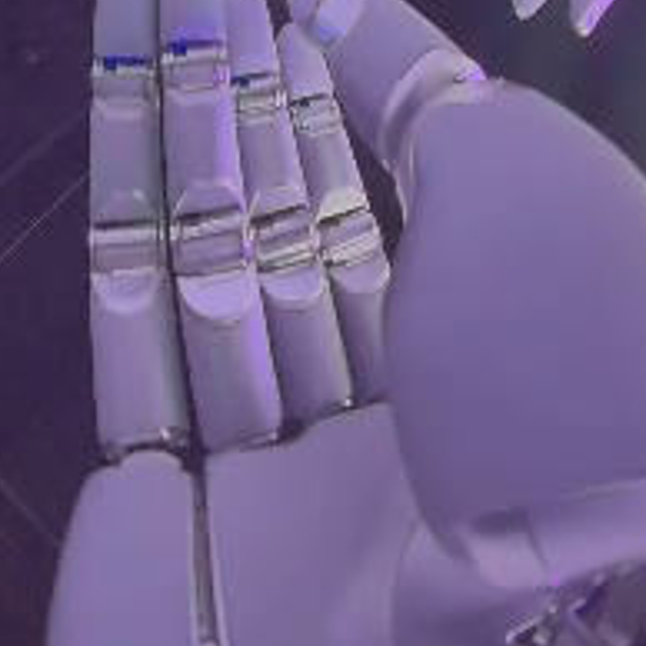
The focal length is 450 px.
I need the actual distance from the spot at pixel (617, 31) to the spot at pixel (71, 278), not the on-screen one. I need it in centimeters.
Approximately 124.3 cm.
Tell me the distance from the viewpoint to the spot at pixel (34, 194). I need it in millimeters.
Approximately 672 mm.
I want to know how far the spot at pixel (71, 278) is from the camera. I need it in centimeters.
Approximately 72.3 cm.
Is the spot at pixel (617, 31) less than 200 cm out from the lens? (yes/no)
Yes.
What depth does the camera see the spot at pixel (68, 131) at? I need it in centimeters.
Approximately 70.9 cm.
